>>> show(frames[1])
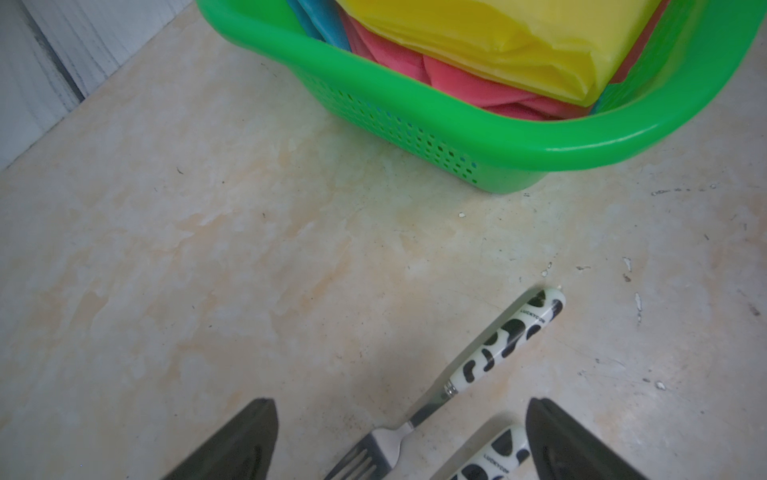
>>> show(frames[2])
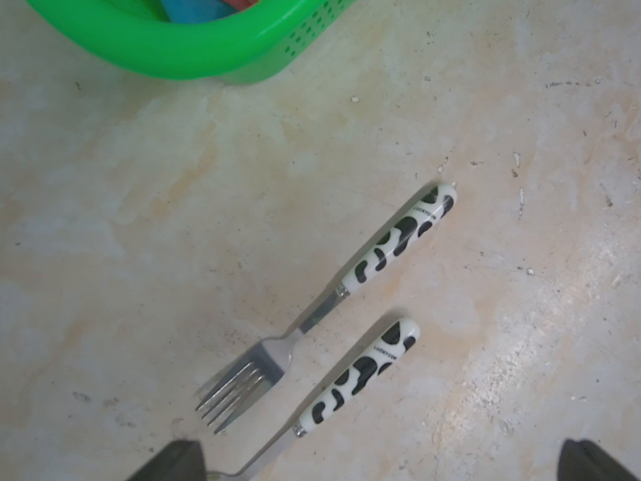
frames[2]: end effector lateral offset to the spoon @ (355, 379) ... Left by 0.6 centimeters
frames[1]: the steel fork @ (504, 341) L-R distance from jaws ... Right by 6.5 centimeters
